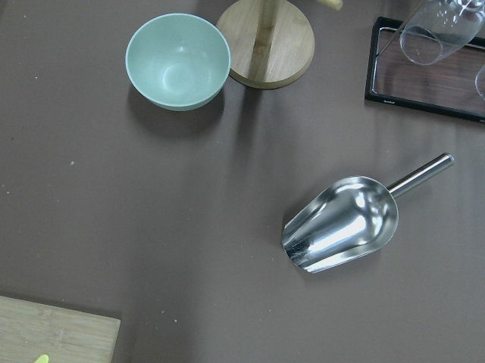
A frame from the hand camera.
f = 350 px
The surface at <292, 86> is 0mm above the table.
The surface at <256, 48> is 19mm above the table.
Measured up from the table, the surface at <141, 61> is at 37mm.
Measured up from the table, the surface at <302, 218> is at 22mm.
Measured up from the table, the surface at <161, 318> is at 0mm.
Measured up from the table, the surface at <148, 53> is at 32mm.
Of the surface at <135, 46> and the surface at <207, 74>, the surface at <207, 74> is lower.
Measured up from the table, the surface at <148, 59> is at 29mm.
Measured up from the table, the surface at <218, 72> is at 34mm.
